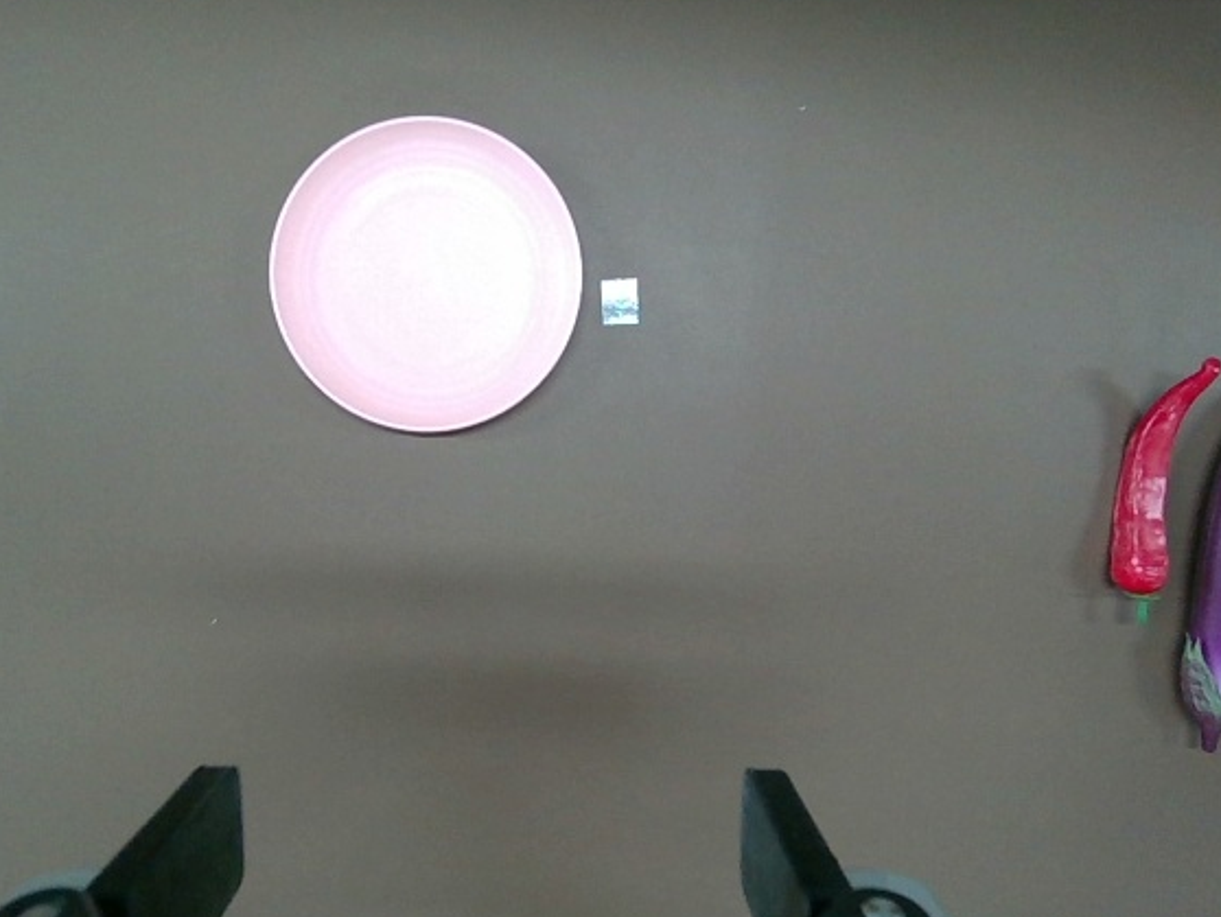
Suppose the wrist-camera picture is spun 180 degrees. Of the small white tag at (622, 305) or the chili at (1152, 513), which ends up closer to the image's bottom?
The small white tag
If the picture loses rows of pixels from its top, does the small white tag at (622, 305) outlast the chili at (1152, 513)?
No
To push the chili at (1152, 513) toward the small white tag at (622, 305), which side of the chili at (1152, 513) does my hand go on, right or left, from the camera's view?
Right
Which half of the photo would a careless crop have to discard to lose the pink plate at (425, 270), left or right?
Left
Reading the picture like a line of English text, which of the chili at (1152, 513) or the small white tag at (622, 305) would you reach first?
The small white tag
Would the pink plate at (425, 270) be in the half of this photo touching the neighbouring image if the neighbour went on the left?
Yes
